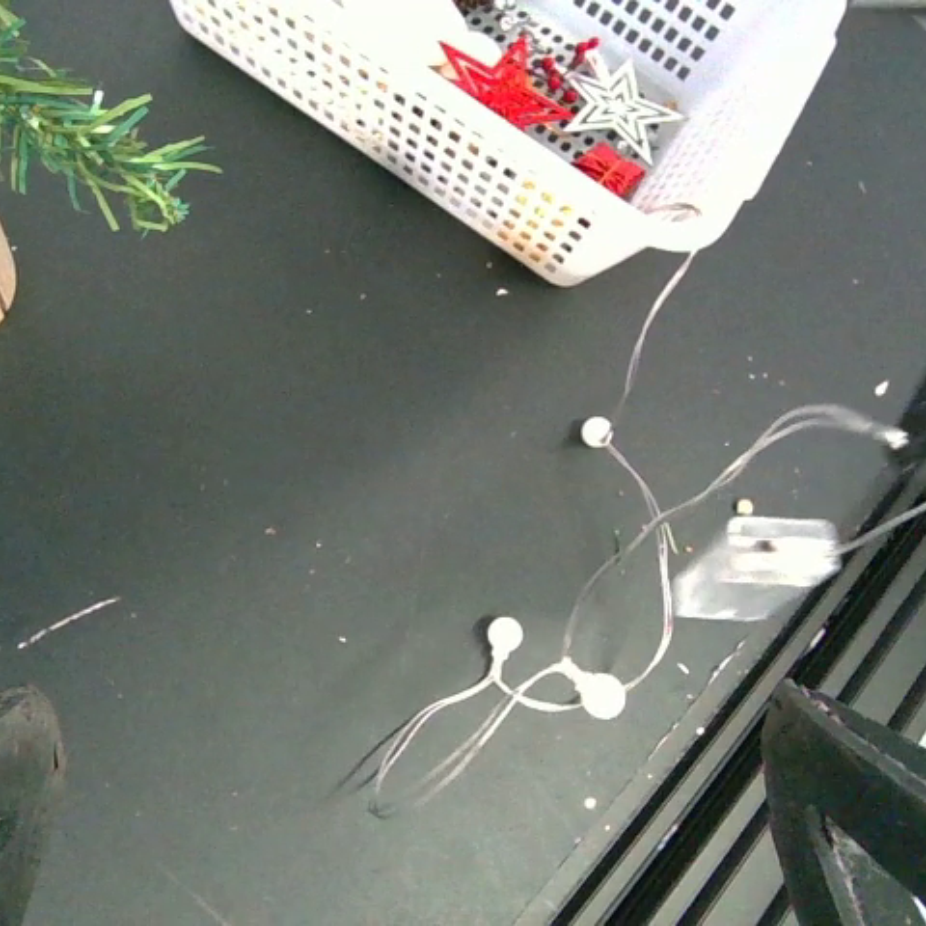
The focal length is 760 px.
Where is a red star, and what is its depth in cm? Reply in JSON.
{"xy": [500, 87], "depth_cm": 44.9}
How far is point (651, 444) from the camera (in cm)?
41.4
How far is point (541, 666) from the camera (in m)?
0.357
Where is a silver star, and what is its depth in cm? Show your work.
Location: (616, 107)
Edges: (573, 85), (666, 122)
Size in pixels = √((666 − 573)² + (122 − 85)²) = 100 px
True size ≈ 6.3 cm
Depth = focal length × true size / size in pixels = 760 × 6.3 / 100 = 47.9 cm
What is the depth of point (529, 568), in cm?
37.2
